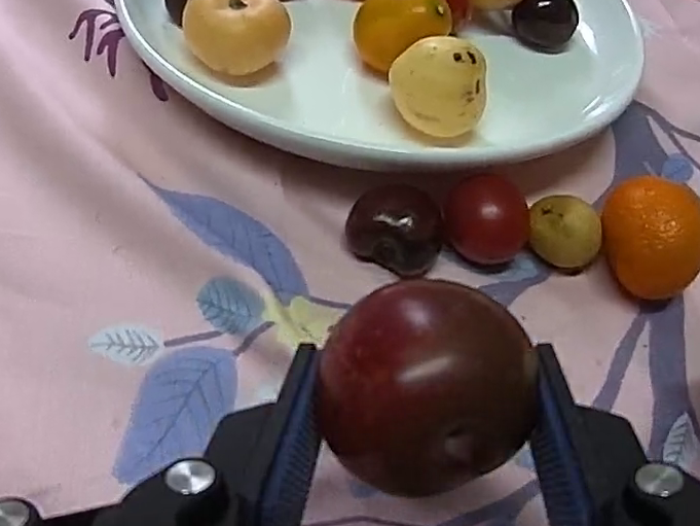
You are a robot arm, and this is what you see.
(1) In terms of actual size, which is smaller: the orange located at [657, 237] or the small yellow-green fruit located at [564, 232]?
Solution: the small yellow-green fruit
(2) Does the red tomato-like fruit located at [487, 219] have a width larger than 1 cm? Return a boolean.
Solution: true
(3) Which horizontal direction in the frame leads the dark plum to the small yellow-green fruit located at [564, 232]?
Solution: right
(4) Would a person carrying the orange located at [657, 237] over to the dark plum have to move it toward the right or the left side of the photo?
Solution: left
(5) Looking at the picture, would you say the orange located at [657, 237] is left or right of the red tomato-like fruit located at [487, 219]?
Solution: right
